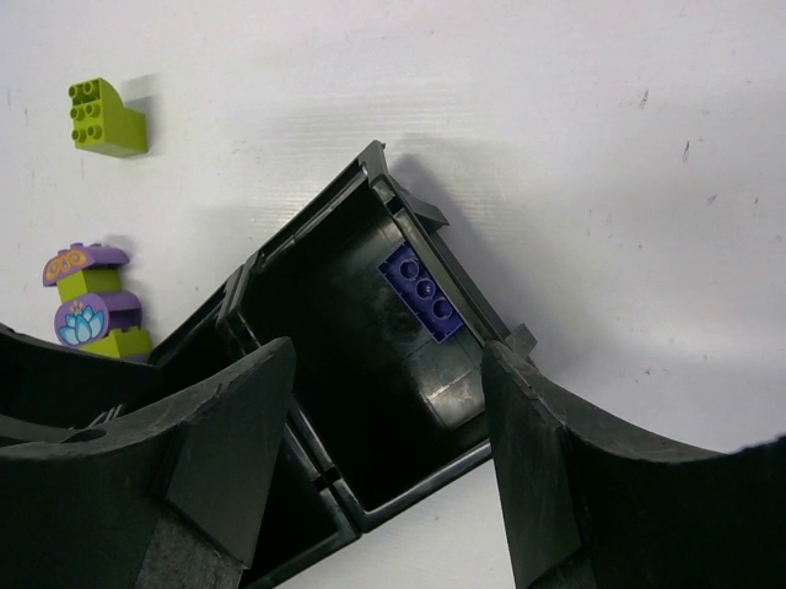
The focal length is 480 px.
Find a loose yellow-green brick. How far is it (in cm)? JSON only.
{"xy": [103, 118], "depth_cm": 35.2}
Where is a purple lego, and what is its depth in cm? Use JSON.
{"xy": [421, 292], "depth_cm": 30.0}
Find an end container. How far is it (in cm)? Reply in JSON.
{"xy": [405, 215], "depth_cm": 22.9}
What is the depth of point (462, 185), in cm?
29.7
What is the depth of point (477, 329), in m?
0.219
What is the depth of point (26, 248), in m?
0.443
